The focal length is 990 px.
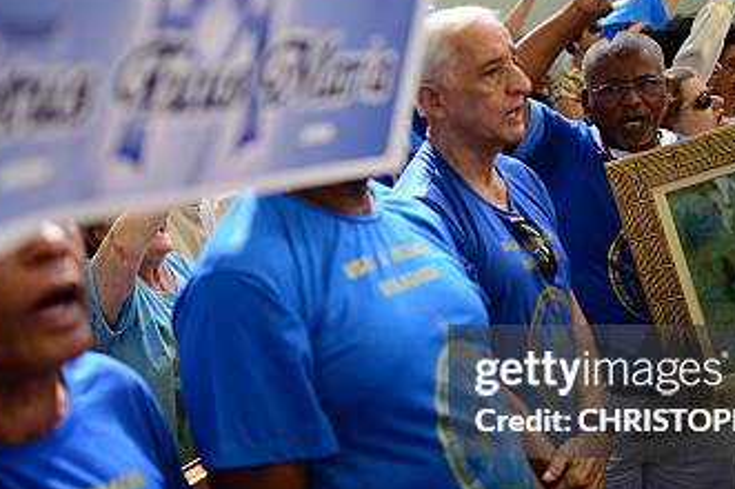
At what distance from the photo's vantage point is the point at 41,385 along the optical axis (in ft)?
3.30

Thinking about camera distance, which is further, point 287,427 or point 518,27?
point 518,27

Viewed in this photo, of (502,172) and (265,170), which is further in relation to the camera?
(502,172)

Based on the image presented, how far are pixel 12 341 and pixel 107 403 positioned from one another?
0.21m

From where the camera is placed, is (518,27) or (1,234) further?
(518,27)

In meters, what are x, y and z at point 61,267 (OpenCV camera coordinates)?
(-0.29, 0.02, 0.92)

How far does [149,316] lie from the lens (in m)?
2.25

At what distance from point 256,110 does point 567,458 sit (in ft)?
3.72

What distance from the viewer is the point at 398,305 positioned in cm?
124

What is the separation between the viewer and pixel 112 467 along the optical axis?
1038 mm

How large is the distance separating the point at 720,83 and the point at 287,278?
3571mm

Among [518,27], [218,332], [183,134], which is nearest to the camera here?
[183,134]

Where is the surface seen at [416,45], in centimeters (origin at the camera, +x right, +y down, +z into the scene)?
(5, -19, 97)

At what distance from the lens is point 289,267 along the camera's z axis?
1174 millimetres

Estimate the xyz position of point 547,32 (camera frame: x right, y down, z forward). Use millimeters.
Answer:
(458, -542, 2561)

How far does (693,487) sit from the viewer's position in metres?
2.47

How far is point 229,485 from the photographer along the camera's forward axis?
114 cm

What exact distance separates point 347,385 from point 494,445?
28 cm

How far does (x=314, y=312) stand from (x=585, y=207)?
1.47 metres

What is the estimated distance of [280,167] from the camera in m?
0.87

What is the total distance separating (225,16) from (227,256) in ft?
1.34

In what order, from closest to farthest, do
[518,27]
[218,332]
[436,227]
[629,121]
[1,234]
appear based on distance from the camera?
[1,234] < [218,332] < [436,227] < [629,121] < [518,27]

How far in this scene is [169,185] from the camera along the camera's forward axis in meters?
0.77
